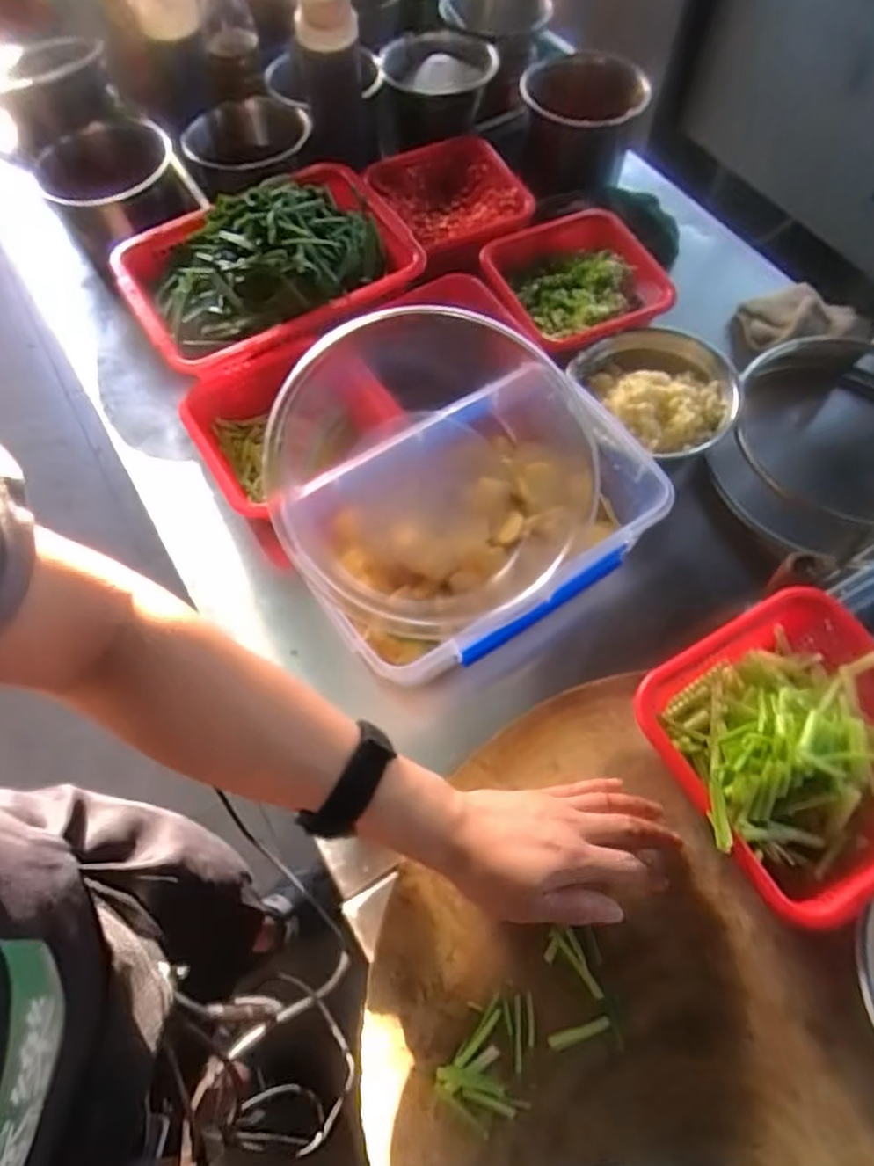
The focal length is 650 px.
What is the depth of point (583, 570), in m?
0.534
